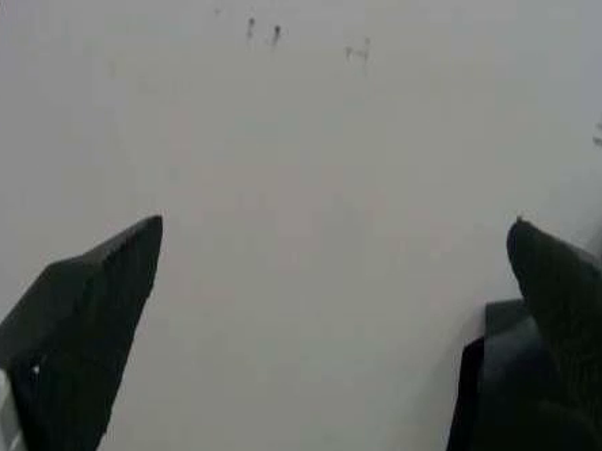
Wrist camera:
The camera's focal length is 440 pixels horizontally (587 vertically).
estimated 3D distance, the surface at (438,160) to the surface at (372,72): 10.7 centimetres
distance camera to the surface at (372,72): 50.0 centimetres
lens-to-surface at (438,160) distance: 49.9 centimetres
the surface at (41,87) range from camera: 51.8 centimetres
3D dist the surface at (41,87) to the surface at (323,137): 34.0 centimetres
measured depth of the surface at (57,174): 52.0 centimetres
